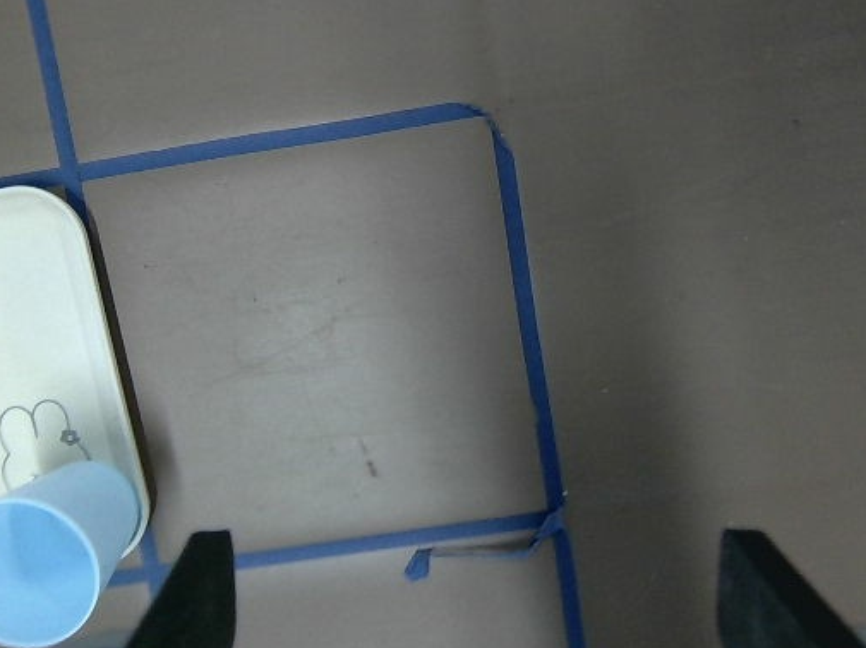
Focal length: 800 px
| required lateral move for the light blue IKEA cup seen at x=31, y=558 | Left. |
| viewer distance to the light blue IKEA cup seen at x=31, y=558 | 43.5 centimeters. |
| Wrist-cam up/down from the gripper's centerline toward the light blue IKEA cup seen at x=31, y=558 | Down. |
